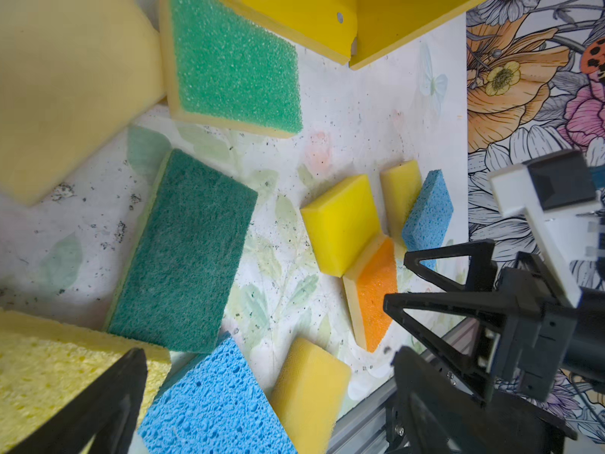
How far would I have to move to get from the blue sponge at (216, 401) to the surface at (263, 275) in a straight line?
(A) 9.3 centimeters
(B) 5.7 centimeters
=> A
Measure the surface at (314, 98) to the surface at (29, 429), straight line.
(A) 52.1 centimeters
(B) 29.9 centimeters
=> B
Identify the one closer to the camera: the surface at (480, 118) or the blue sponge at (216, 401).
(A) the blue sponge at (216, 401)
(B) the surface at (480, 118)
=> A
